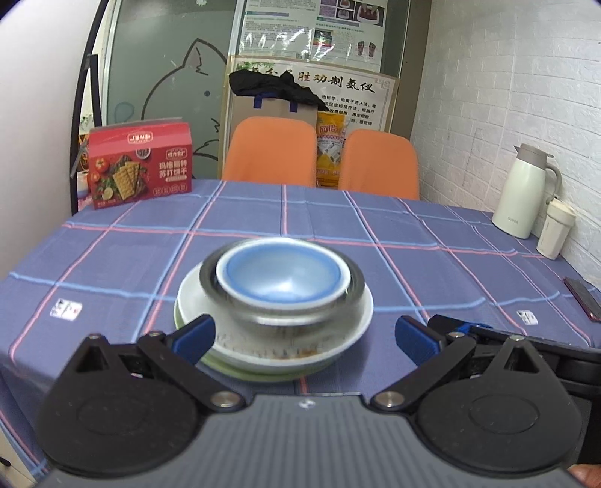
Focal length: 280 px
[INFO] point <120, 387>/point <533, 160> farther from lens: Point <533, 160>.
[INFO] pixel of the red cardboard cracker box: <141, 163>
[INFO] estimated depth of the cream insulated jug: 56.8 centimetres.
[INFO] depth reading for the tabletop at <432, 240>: 50.4 centimetres.
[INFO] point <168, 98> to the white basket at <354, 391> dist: Not in frame.
